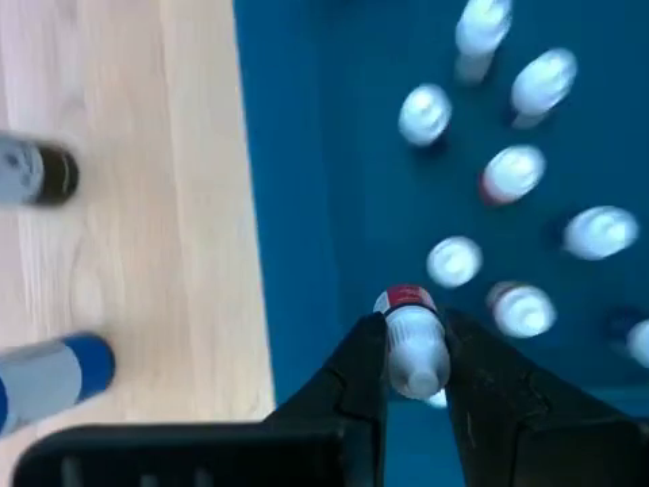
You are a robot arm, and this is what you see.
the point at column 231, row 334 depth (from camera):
23.1 centimeters
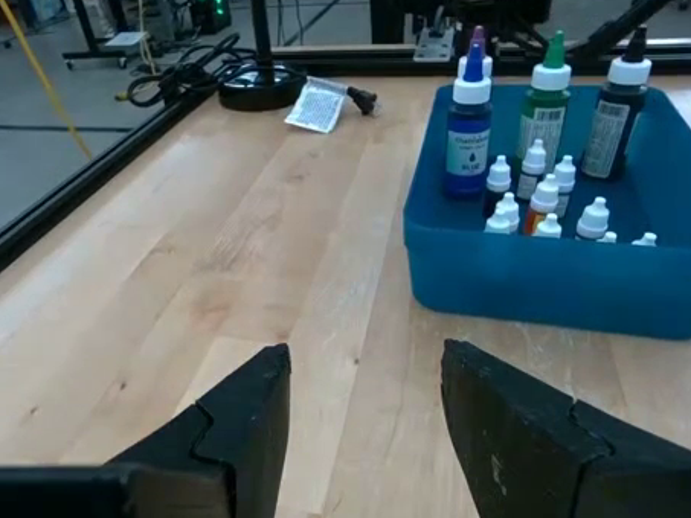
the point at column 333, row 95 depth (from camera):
62.3 centimeters
